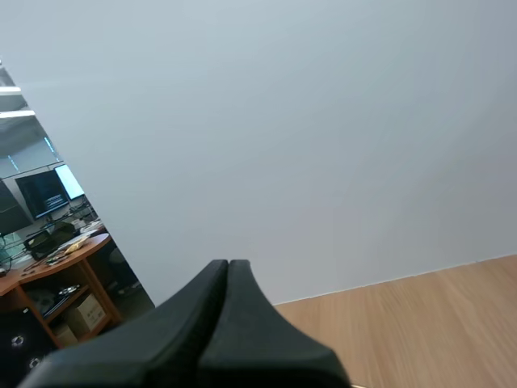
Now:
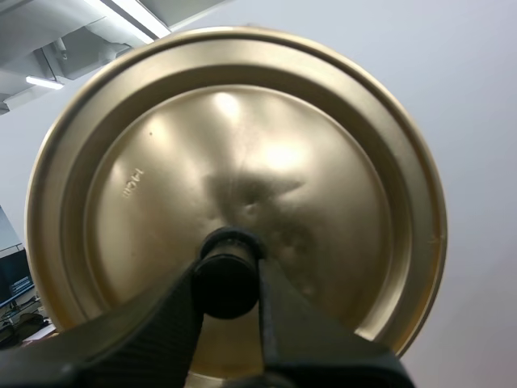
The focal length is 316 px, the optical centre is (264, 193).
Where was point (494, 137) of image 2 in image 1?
out of view
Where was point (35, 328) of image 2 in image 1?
[68, 236]
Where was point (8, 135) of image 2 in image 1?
out of view
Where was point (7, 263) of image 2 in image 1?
[40, 180]
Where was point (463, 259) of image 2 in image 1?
[499, 50]
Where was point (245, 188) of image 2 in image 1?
out of view
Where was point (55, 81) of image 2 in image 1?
out of view
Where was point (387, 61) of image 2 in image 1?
out of view
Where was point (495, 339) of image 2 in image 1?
out of view
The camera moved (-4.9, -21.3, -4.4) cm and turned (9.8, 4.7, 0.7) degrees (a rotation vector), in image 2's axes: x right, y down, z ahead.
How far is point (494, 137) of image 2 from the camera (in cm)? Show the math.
Match in image 1: out of view, so can't triangulate
Depth: about 44.6 cm
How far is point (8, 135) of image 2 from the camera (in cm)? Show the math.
Match in image 1: out of view, so can't triangulate
Depth: about 52.2 cm
